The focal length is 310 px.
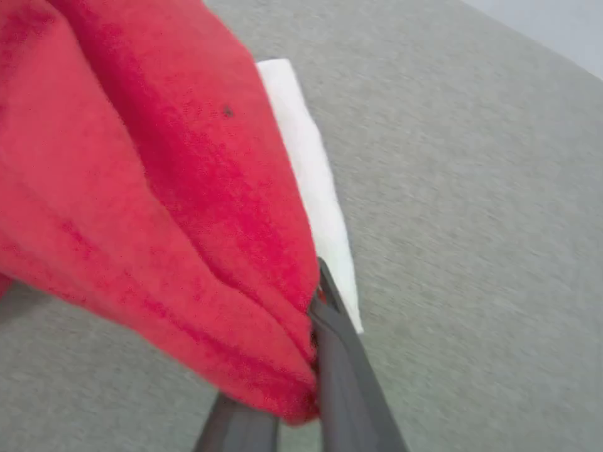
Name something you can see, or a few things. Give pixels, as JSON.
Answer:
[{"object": "red cloth", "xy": [152, 188]}]

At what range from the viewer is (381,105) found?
186mm

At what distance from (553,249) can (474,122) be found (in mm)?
91

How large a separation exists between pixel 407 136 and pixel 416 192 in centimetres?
3.6

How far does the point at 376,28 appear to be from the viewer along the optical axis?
217 millimetres

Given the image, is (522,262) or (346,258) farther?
(522,262)

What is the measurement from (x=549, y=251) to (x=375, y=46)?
0.165 metres

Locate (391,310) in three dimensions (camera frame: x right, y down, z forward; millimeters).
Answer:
(42, 39, 140)

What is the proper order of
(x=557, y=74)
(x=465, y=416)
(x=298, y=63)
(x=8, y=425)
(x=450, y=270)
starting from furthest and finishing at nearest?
(x=557, y=74) > (x=298, y=63) > (x=450, y=270) > (x=465, y=416) > (x=8, y=425)

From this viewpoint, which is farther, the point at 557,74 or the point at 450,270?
the point at 557,74

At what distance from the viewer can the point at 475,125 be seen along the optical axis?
198 mm

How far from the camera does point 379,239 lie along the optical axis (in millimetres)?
151

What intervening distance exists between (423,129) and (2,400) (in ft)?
0.772

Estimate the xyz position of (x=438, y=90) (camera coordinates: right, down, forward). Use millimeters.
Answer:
(88, -88, 204)

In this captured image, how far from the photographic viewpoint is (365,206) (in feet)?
0.513

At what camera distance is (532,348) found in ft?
0.483

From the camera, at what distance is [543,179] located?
0.194m

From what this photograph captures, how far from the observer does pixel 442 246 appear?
0.157 metres
